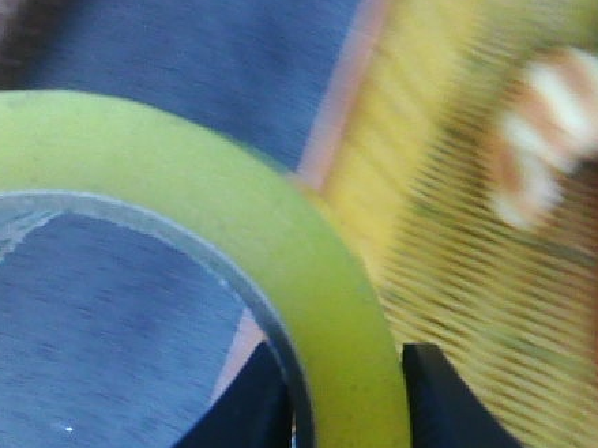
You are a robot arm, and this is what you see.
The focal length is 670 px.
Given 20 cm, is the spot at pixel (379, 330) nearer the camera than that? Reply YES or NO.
YES
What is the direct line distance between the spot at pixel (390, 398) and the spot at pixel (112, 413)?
27.5 cm
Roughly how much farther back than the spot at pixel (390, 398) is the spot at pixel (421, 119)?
22.5 cm
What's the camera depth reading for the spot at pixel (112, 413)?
34.2 cm
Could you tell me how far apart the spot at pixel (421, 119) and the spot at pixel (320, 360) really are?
24.4 cm
